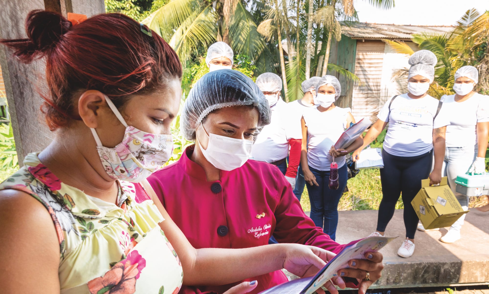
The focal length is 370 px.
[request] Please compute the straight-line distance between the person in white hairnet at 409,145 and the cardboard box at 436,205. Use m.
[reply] 0.47
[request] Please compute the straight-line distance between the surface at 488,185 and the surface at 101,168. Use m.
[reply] 2.87
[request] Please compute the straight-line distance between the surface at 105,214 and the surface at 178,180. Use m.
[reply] 0.43
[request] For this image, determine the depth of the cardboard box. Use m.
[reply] 2.60
